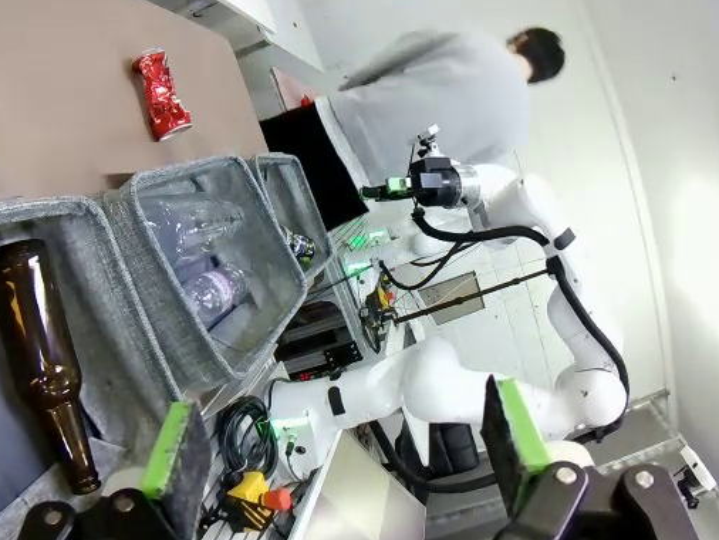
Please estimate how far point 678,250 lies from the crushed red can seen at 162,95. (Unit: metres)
About 3.21 m
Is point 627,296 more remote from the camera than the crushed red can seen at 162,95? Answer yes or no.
Yes
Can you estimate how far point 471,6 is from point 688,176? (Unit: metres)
About 1.73 m
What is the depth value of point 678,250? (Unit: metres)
About 2.85 m
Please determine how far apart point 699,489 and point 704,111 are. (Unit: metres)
About 2.18 m
